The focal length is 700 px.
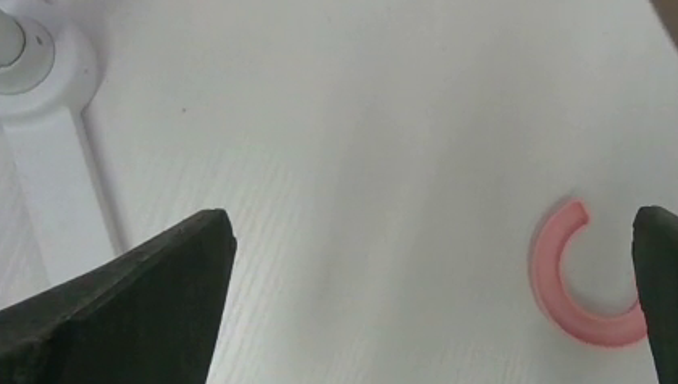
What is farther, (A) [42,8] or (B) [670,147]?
(B) [670,147]

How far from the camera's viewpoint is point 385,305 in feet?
1.141

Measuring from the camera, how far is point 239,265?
34.8cm

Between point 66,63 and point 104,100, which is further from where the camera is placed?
point 104,100

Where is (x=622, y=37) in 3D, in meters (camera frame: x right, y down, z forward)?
(0.158, -0.086, 0.367)

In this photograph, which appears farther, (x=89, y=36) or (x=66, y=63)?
(x=89, y=36)

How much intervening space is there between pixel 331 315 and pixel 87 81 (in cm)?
16.0

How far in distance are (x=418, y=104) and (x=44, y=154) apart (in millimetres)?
177

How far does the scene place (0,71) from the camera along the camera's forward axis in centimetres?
31.4

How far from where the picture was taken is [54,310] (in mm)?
99

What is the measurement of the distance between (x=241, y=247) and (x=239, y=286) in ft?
0.060

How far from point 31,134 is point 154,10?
0.084 metres

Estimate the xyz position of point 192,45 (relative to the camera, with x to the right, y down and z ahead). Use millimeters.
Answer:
(-72, -74, 359)

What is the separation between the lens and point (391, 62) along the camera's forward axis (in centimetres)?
36.1

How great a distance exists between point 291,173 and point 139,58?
0.094 meters

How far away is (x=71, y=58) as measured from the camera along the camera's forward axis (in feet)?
1.084

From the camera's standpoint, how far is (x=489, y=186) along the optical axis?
0.355m

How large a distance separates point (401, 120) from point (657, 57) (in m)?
0.151

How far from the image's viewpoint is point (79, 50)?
0.337 meters

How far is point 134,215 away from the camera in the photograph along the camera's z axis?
0.350 m

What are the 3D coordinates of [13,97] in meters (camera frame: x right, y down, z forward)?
(-0.141, -0.042, 0.327)
